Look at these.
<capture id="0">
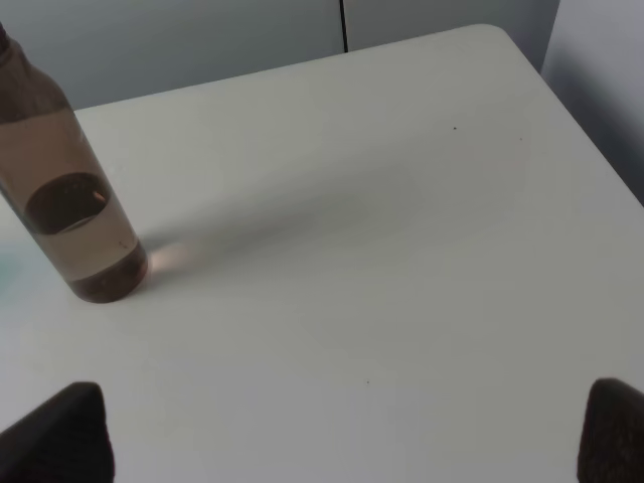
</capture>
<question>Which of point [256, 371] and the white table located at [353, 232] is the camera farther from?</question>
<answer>I'd go with the white table located at [353, 232].</answer>
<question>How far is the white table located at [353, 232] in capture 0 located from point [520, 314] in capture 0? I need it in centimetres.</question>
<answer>That's roughly 14.0cm.</answer>
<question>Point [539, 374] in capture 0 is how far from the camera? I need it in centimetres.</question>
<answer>Somewhere near 37.3cm.</answer>
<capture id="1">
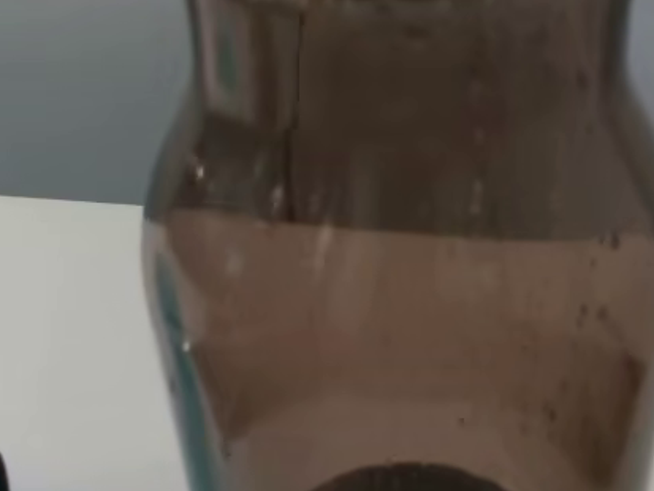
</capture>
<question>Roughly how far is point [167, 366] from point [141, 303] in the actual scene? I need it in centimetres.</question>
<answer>That's roughly 3.8cm.</answer>
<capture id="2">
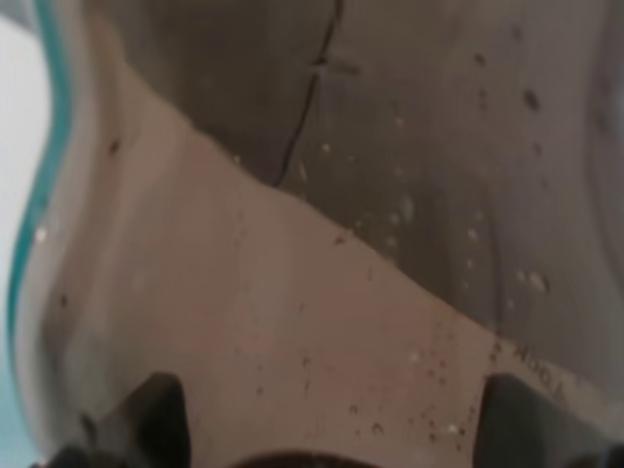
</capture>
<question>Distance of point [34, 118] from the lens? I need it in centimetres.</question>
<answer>Somewhere near 34.0cm.</answer>
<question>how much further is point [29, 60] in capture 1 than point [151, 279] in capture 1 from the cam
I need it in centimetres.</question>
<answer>Roughly 14.4cm farther from the camera.</answer>
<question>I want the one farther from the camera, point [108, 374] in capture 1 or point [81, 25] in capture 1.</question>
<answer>The more distant is point [81, 25] in capture 1.</answer>
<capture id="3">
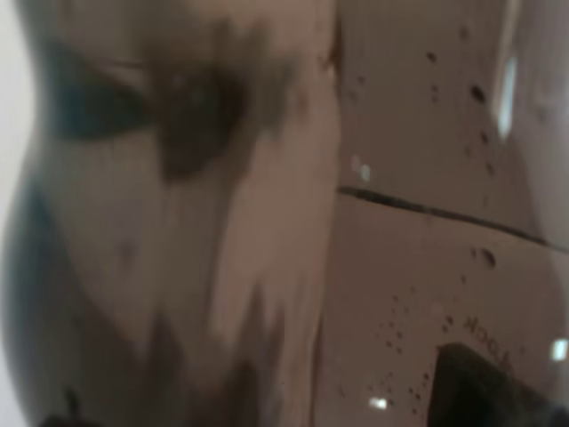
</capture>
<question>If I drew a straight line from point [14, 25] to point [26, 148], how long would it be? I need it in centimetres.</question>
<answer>4.9cm</answer>
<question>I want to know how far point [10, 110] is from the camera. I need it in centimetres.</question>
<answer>The depth is 22.4cm.</answer>
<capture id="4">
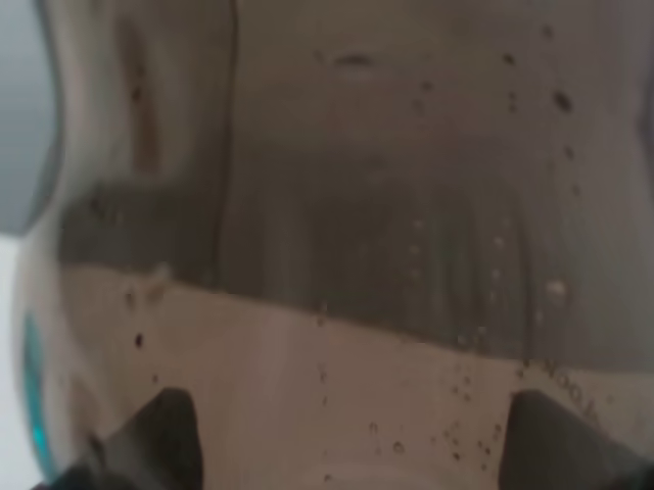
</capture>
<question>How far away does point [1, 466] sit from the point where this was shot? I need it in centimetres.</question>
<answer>I'd estimate 28.2cm.</answer>
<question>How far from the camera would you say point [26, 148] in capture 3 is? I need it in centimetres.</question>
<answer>It's about 23.0cm away.</answer>
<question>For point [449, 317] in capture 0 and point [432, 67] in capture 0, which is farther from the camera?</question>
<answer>Probably point [432, 67] in capture 0.</answer>
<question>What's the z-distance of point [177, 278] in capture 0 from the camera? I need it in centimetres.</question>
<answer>It's roughly 47.3cm from the lens.</answer>
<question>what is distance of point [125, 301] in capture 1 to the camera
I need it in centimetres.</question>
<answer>I'd estimate 38.0cm.</answer>
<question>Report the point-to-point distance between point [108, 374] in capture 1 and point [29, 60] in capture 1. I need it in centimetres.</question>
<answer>24.9cm</answer>
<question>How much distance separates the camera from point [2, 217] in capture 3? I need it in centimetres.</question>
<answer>22.4cm from the camera.</answer>
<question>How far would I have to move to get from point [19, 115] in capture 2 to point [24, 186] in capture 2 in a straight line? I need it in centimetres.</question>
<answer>It comes to 5.4cm.</answer>
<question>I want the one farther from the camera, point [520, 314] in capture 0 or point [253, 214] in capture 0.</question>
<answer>The more distant is point [253, 214] in capture 0.</answer>
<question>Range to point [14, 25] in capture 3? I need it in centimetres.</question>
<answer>It's 21.7cm away.</answer>
